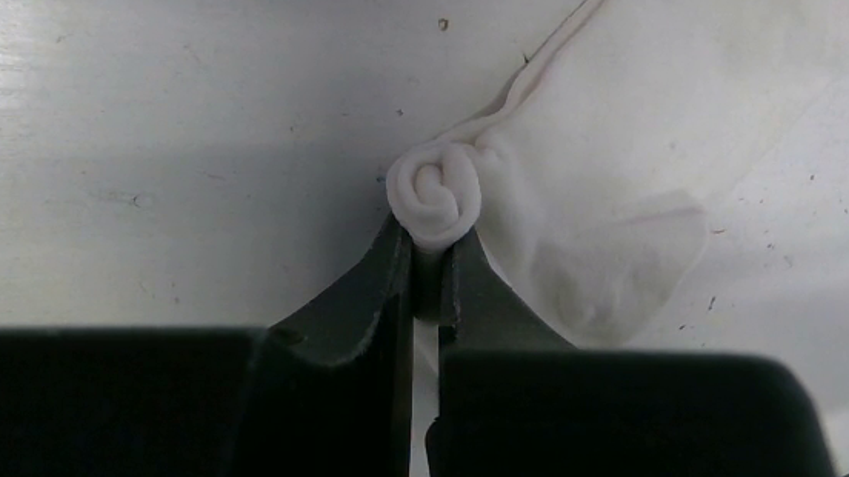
### Which way, left or right, should the white sock at (694, 123) be dragged across the image to reach the small tight roll at (436, 190)? Format: JSON
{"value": "left"}

### After a forward step of 30 mm, would the gripper's fingertips sit beyond the white sock at (694, 123)? Format: JSON
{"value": false}

